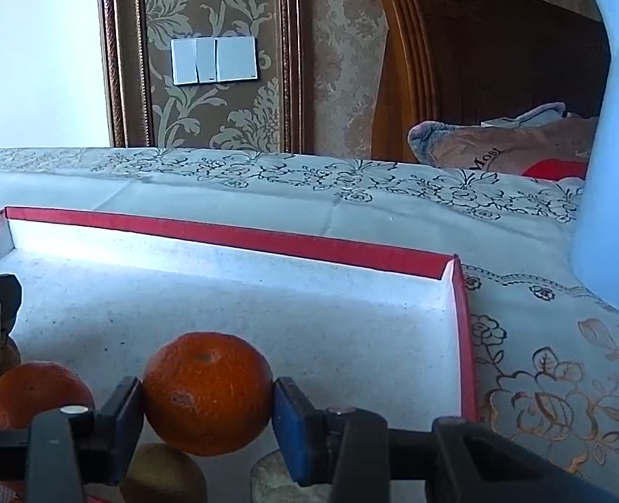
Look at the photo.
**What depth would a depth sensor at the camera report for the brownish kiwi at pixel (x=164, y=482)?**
14.3 cm

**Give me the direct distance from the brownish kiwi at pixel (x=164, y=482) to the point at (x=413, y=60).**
111.4 cm

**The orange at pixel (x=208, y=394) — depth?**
12.4 cm

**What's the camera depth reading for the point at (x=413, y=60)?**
109.0 cm

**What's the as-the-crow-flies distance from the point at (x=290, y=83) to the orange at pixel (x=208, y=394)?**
98.9 cm

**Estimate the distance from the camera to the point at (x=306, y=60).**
104.8 cm

